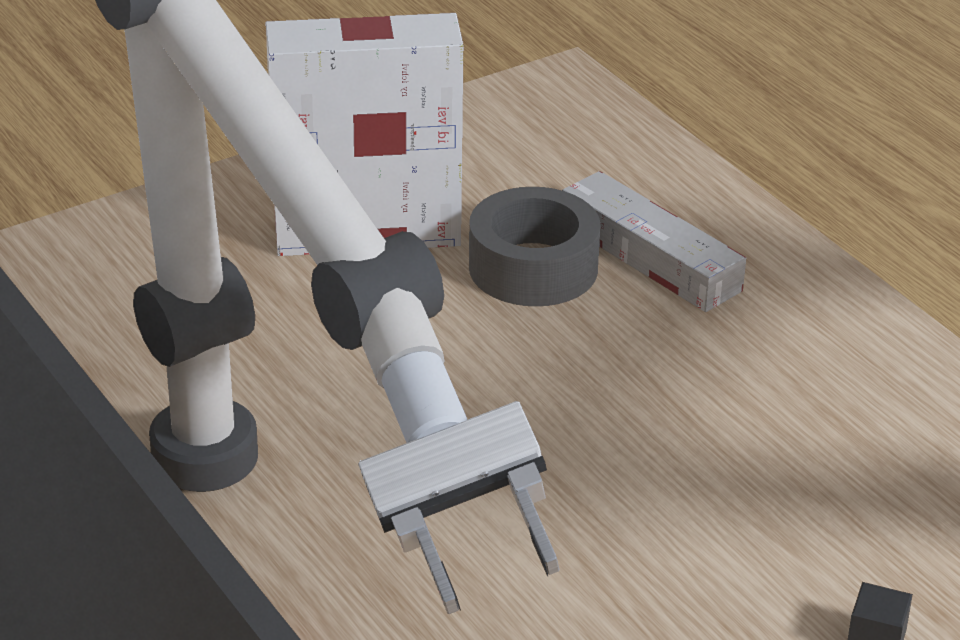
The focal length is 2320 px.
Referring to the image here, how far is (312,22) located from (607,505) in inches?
19.37

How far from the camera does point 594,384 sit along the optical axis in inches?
74.47

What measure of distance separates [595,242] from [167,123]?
48.9 centimetres

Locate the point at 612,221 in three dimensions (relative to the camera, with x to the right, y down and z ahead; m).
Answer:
(0.115, -0.086, 2.018)

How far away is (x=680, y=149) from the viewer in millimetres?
2178

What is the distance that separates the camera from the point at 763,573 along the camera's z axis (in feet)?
5.62

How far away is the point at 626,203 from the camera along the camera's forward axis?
203.7 centimetres

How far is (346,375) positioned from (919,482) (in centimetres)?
46.8

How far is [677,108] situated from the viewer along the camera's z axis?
147.49 inches

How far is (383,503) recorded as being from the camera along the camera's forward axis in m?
1.48

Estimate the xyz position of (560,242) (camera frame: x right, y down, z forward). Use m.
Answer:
(0.071, -0.068, 2.040)

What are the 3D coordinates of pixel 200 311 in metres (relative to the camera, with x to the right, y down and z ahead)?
(-0.204, -0.006, 1.691)

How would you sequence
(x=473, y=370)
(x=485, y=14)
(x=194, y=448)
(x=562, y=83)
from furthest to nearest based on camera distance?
(x=485, y=14), (x=562, y=83), (x=473, y=370), (x=194, y=448)

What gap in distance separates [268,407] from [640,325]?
0.33 m

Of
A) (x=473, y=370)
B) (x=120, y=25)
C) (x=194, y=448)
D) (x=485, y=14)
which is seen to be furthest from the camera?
(x=485, y=14)

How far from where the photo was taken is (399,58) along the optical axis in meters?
1.92

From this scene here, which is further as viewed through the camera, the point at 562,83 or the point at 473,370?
the point at 562,83

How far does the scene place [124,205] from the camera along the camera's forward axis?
82.27 inches

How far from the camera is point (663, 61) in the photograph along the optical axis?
3865 millimetres

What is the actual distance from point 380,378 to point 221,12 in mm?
271

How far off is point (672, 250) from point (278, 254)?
1.129 ft

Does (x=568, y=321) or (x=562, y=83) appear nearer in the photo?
(x=568, y=321)

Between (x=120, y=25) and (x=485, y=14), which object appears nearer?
(x=120, y=25)
